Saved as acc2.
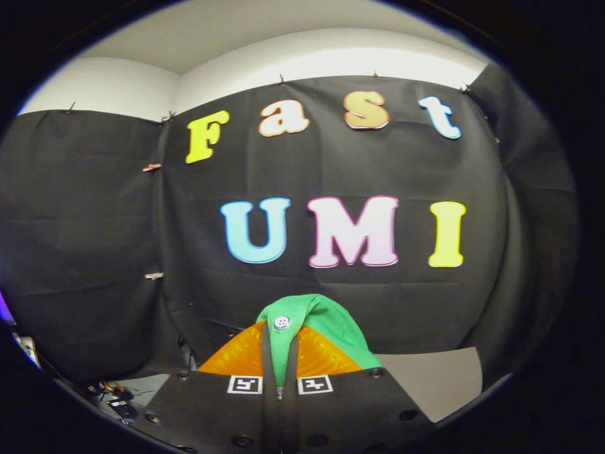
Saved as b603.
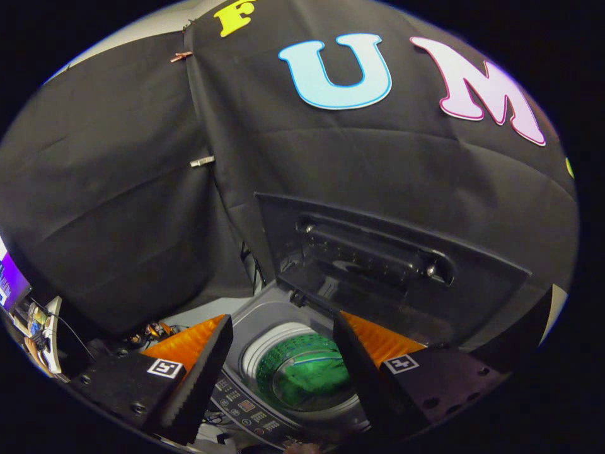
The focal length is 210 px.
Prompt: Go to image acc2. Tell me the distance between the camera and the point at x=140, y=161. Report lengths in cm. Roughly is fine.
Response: 87 cm

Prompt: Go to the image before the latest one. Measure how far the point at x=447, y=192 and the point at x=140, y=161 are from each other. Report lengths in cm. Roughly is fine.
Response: 157 cm

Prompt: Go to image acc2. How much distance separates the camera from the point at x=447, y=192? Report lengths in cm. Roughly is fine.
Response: 69 cm

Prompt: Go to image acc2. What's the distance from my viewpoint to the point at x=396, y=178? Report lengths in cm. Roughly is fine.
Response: 75 cm

